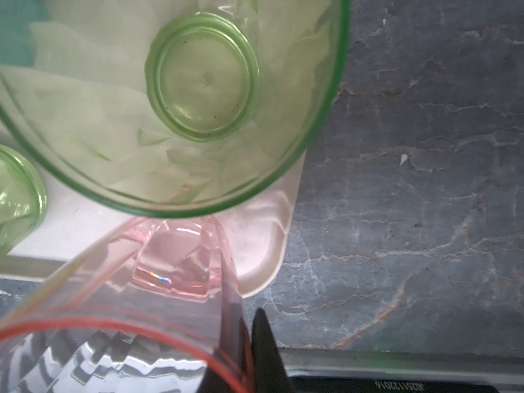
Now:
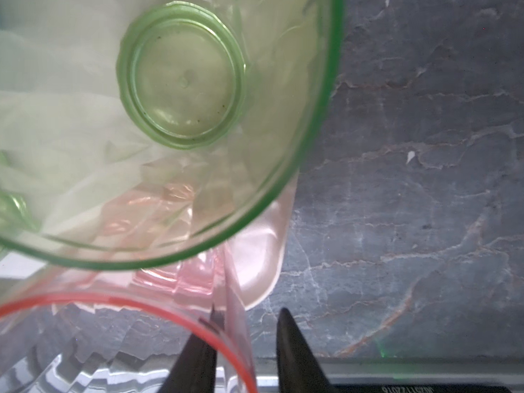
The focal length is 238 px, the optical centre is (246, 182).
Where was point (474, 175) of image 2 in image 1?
[461, 178]
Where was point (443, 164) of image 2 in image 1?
[433, 167]
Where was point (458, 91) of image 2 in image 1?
[446, 102]
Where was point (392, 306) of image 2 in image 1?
[385, 301]
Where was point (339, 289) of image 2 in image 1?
[336, 282]
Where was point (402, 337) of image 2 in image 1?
[394, 332]
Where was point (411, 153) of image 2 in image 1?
[404, 156]
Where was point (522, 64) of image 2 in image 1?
[502, 80]
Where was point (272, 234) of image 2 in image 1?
[277, 223]
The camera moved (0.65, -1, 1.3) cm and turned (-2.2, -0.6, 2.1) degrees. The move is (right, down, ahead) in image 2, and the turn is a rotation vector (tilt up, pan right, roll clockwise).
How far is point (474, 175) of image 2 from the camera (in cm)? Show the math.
Match in image 1: (461, 178)
Lens distortion: small
Corrected for the turn = (461, 178) rotated by (2.2, 0.6, -2.1) degrees = (466, 161)
Disparity in y = 161 - 175 = -14 px
Pixels from centre = 161 - 182 = -21 px
Depth = (focal length * move down - pixels from centre * move ahead) / disparity = (238 * (-1) - (-21) * 1.3) / (-14) = (-238 - (-27.3)) / (-14) = -210.7 / (-14) = 15.0 cm
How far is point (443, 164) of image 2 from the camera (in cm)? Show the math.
Match in image 1: (433, 167)
Lens distortion: small
Corrected for the turn = (433, 167) rotated by (2.2, 0.6, -2.1) degrees = (437, 151)
Disparity in y = 151 - 164 = -13 px
Pixels from centre = 151 - 182 = -31 px
Depth = (focal length * move down - pixels from centre * move ahead) / disparity = (238 * (-1) - (-31) * 1.3) / (-13) = (-238 - (-40.3)) / (-13) = -197.7 / (-13) = 15.2 cm
